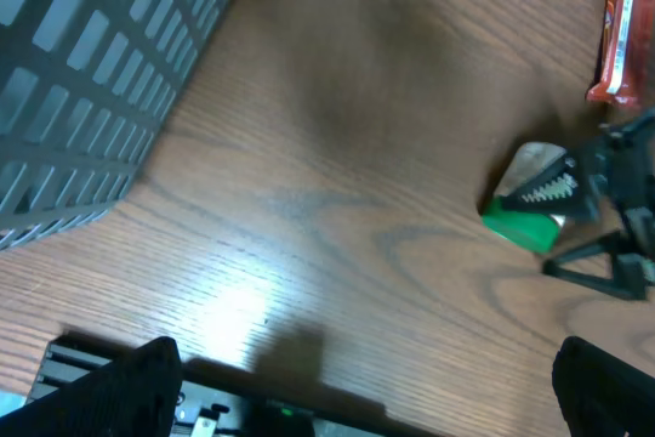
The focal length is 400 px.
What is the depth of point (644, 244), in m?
0.277
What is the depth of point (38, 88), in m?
0.153
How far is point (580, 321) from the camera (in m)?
0.420
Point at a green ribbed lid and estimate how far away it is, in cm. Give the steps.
Pixel: (529, 230)
Edge pixels: (488, 208), (554, 241)
Span in the image = √((554 − 488)² + (241 − 208)²) = 74 px
True span ≈ 6.3 cm
Distance = focal length × true span / span in the image = 400 × 6.3 / 74 = 34.1 cm
